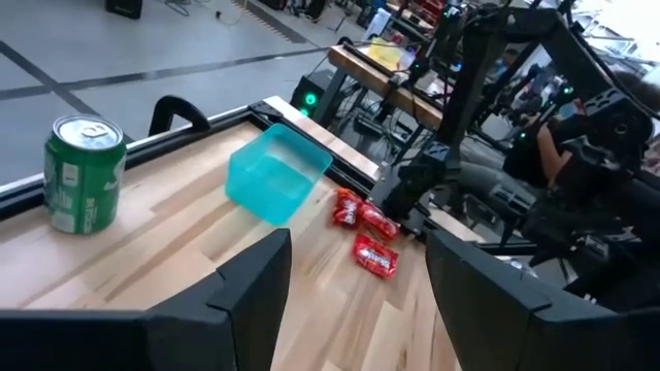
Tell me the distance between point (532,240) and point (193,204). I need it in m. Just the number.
0.492
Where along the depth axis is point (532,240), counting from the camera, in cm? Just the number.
48.1
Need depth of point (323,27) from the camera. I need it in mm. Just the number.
5923
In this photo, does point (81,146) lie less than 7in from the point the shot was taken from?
Nope.
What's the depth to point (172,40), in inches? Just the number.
115.6
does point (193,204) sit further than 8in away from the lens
Yep.
